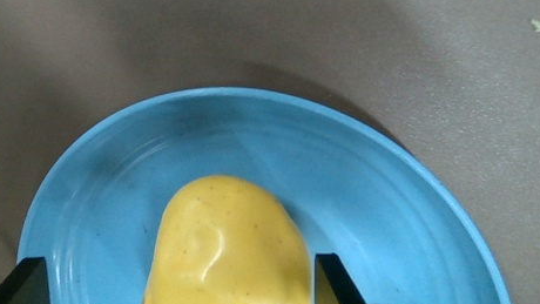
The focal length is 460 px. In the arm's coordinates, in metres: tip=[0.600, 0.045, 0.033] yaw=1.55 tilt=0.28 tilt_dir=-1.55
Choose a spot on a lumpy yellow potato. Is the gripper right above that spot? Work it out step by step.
Lumpy yellow potato: pixel (223, 285)
Going straight down, the gripper lands at: (182, 272)
Offset right in the picture ≈ 0.021 m
Offset up in the picture ≈ 0.008 m (measured parallel to the ground, though from here the point appears below the landing spot)
Picture right, in the arm's axes = (cos(yaw), sin(yaw)) = (cos(1.55), sin(1.55)) = (0.021, 1.000)
Picture up, in the arm's axes = (-sin(yaw), cos(yaw)) = (-1.000, 0.021)
Move = offset right × picture right + offset up × picture up = 0.021 × (0.021, 1.000) + 0.008 × (-1.000, 0.021) = (-0.008, 0.021) m
Goal = tip + move = (0.600, 0.045) + (-0.008, 0.021) = (0.592, 0.066) m
Distance to move = √((-0.008)² + 0.021²) = 0.022 m
Lined up (within 0.02 m)? 0.022 ≥ 0.02, so no
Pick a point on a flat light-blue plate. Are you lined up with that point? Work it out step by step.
Flat light-blue plate: pixel (397, 189)
Going straight down, the gripper lands at: (182, 272)
Offset right in the picture ≈ 0.074 m
Offset up in the picture ≈ 0.030 m
Picture right, in the arm's axes = (cos(yaw), sin(yaw)) = (cos(1.55), sin(1.55)) = (0.021, 1.000)
Picture up, in the arm's axes = (-sin(yaw), cos(yaw)) = (-1.000, 0.021)
Move = offset right × picture right + offset up × picture up = 0.074 × (0.021, 1.000) + 0.030 × (-1.000, 0.021) = (-0.028, 0.075) m
Goal = tip + move = (0.600, 0.045) + (-0.028, 0.075) = (0.572, 0.120) m
Distance to move = √((-0.028)² + 0.075²) = 0.080 m
Lined up (within 0.02 m)? 0.080 ≥ 0.02, so no
